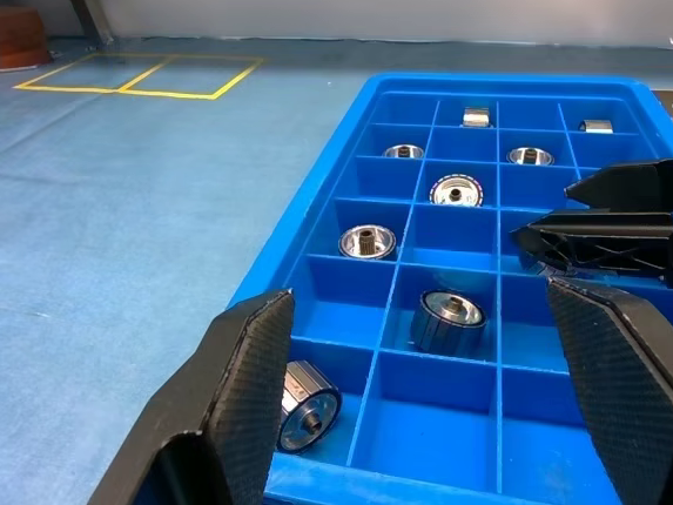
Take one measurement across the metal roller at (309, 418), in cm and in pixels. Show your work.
True span ≈ 3.4 cm
Edge pixels: (305, 449), (316, 367)
Span in the image = √((316 - 305)² + (449 - 367)²) = 83 px
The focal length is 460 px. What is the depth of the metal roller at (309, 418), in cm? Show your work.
Distance from the camera = focal length × true span / span in the image = 460 × 3.4 / 83 = 18.8 cm
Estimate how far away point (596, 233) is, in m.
0.178
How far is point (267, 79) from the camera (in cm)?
58.1
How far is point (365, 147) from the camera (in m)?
0.347
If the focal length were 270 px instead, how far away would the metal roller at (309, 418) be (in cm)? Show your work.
Distance from the camera = focal length × true span / span in the image = 270 × 3.4 / 83 = 11.1 cm
